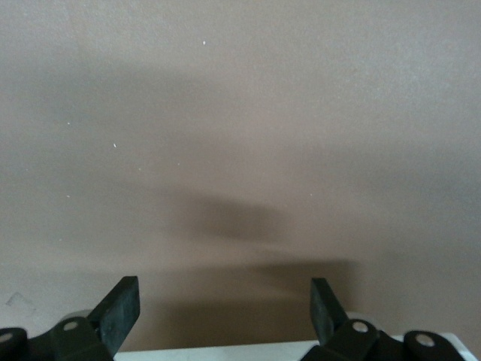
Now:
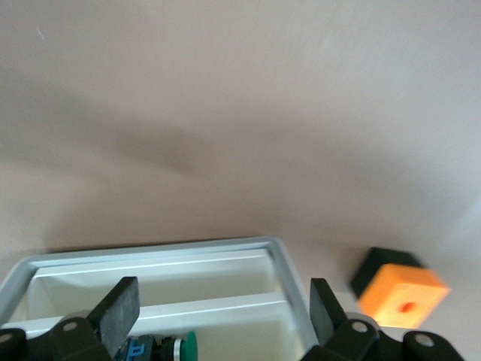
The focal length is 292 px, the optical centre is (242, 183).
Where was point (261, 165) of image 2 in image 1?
[371, 264]
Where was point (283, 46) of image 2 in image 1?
[391, 115]
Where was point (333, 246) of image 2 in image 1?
out of view
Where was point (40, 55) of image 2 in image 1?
[112, 162]
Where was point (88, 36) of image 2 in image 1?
[158, 137]
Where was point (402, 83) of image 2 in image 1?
out of view
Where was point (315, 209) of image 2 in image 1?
[453, 319]
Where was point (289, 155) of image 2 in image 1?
[409, 249]
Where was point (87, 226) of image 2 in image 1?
[159, 341]
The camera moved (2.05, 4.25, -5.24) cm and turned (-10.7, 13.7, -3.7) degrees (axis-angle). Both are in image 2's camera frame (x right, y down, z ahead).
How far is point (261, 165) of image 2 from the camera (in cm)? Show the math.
Same point in image 1: (371, 264)
Lens distortion: small
Without the rotation = (371, 264) rotated by (10.7, -13.7, 3.7) degrees = (288, 209)
Parallax in y = 209 - 165 = 44 px
Pixels from centre = 209 - 183 = 26 px
Depth = (focal length × move down - pixels from centre × move ahead) / parallax = (292 × 4.25 - 26 × (-5.24)) / 44 = (1241 - (-136.24)) / 44 = 1377.24 / 44 = 31.3 cm
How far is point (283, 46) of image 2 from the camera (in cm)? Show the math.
Same point in image 1: (391, 115)
Lens distortion: small
Without the rotation = (391, 115) rotated by (10.7, -13.7, 3.7) degrees = (322, 71)
Parallax in x = 322 - 283 = 39 px
Pixels from centre = 322 - 242 = 80 px
Depth = (focal length × move right - pixels from centre × move ahead) / parallax = (292 × 2.05 - 80 × (-5.24)) / 39 = (598.6 - (-419.2)) / 39 = 1017.8 / 39 = 26.1 cm
